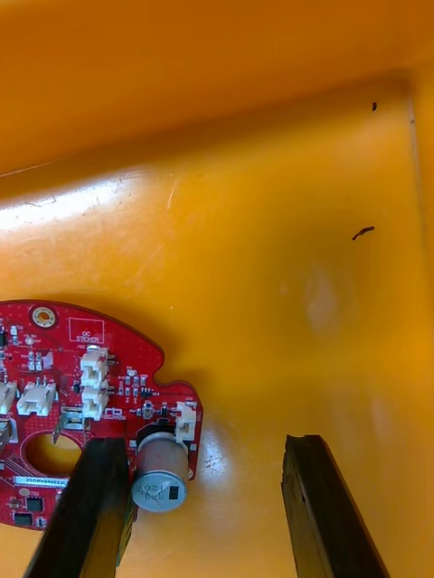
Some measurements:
Distance from the round component at (162, 470) to the red circuit board at (31, 341)?

About 54 mm

the round component at (162, 470) how wide

About 15 mm

